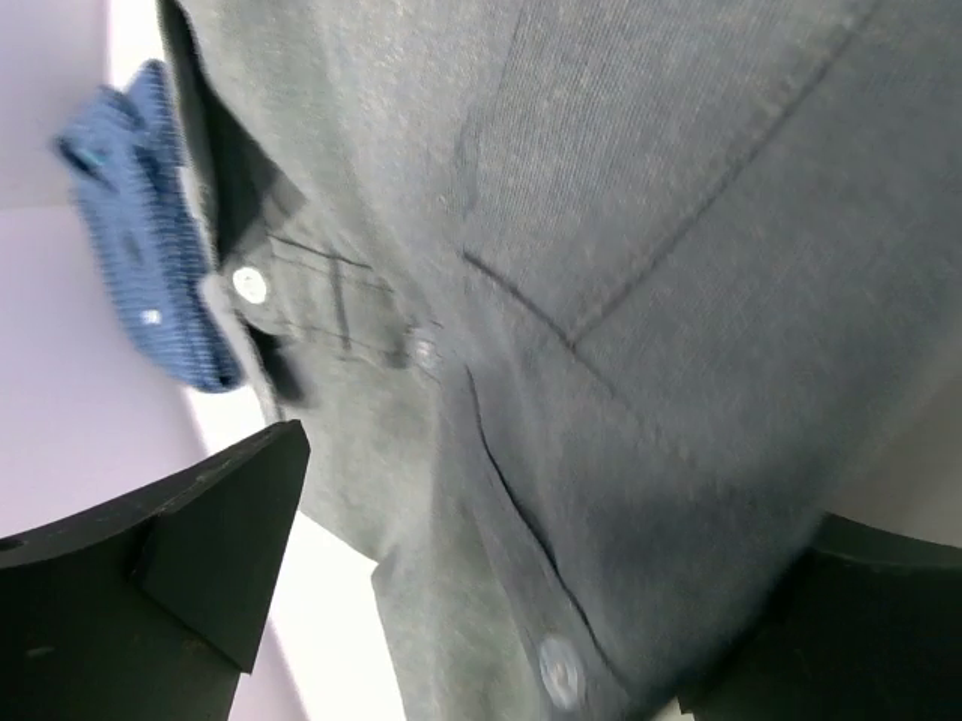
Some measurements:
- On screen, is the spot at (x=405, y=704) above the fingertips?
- No
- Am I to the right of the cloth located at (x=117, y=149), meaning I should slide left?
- Yes
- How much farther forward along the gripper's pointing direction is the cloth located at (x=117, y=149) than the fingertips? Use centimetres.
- Approx. 30.4 centimetres
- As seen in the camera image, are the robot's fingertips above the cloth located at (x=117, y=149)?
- No
